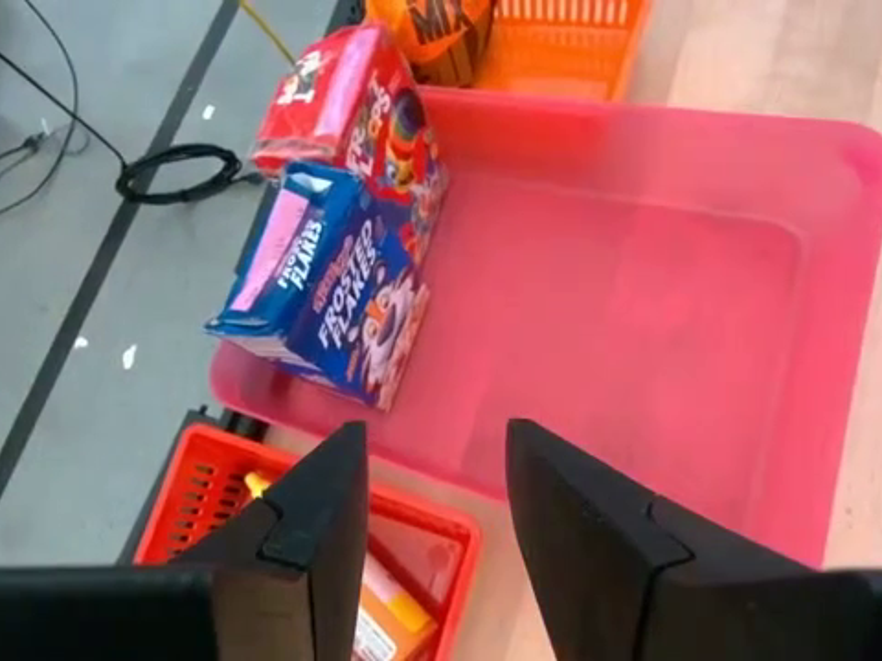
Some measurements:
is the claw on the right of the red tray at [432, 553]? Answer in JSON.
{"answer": false}
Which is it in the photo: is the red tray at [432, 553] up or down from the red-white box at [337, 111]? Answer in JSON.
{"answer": "down"}
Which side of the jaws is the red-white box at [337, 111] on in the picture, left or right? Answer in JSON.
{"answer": "left"}
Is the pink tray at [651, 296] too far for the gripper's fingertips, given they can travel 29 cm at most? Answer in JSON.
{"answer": false}
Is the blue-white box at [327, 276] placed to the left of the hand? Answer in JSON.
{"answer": true}
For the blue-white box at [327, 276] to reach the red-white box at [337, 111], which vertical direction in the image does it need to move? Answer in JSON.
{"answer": "up"}
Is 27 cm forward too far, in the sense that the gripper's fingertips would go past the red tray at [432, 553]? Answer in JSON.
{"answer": true}
